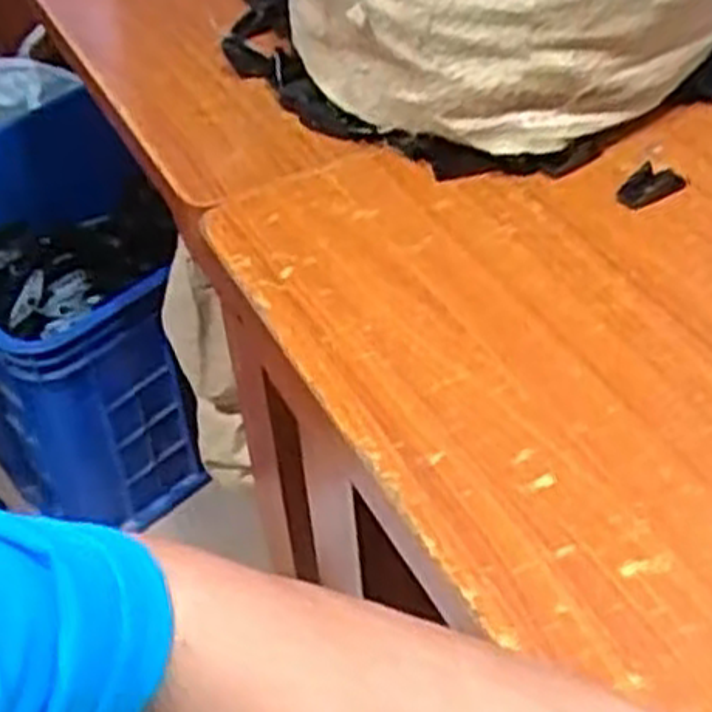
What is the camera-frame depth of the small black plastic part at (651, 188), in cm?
63.4
